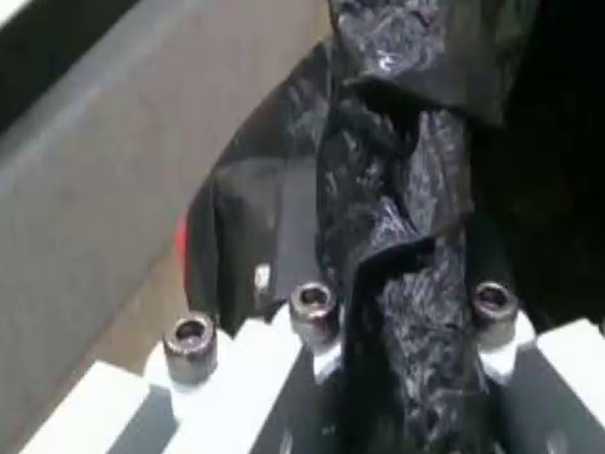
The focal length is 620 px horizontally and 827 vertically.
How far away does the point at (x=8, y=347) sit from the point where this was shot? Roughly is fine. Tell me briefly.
46 cm or so.

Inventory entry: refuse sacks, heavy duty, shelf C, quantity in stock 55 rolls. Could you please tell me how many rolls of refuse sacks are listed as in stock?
The entry lists 55 rolls of refuse sacks in stock.

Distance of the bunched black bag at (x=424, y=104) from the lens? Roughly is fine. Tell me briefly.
Depth: 10 cm.

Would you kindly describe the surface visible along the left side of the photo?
It is a plain, smooth-looking grey surface with a slanting edge.

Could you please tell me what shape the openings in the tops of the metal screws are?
The openings in the tops of the screws look round.

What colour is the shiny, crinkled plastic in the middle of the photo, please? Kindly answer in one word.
Black

